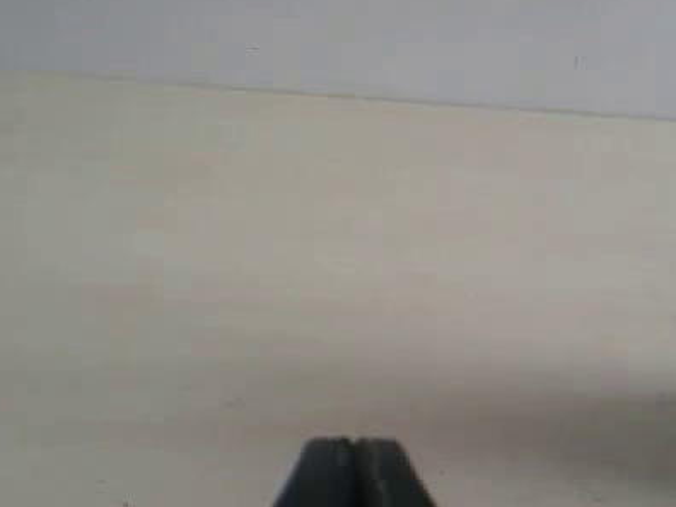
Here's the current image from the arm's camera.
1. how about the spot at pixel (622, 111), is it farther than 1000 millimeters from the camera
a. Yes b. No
b
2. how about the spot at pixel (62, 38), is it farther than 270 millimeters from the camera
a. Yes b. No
a
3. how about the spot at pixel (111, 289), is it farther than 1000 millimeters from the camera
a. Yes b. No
b
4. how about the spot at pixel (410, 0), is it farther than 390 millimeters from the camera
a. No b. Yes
b
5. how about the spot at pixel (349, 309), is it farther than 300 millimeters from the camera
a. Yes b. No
a
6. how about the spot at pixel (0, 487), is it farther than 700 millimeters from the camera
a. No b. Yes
a
